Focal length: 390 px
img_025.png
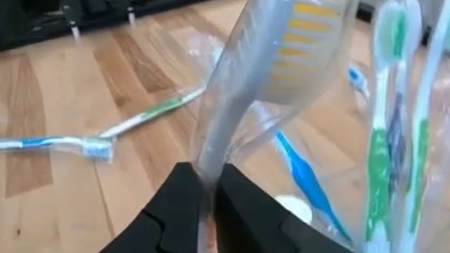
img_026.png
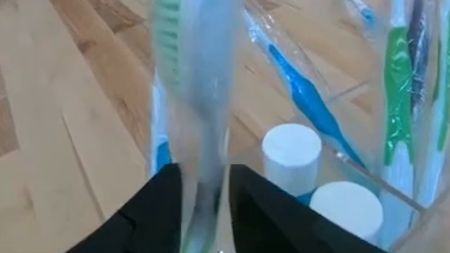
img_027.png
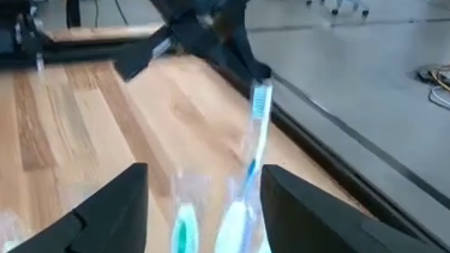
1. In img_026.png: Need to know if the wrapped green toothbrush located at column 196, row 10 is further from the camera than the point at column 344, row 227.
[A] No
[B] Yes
A
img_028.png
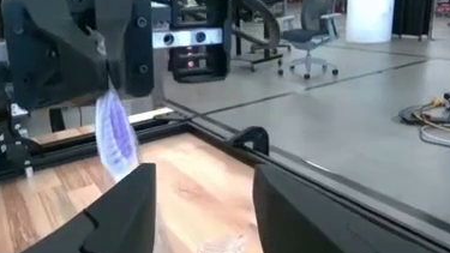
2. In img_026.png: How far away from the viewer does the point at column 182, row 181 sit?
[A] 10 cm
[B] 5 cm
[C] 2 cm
A
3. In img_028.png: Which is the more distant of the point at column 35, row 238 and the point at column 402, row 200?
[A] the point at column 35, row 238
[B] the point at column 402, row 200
B
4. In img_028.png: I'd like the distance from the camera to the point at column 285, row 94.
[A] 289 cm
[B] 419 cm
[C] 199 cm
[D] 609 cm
B
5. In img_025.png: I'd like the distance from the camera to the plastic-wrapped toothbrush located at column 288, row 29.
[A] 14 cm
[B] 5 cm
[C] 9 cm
C
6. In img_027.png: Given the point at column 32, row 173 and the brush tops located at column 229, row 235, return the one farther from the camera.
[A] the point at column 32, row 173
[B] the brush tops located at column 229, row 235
A
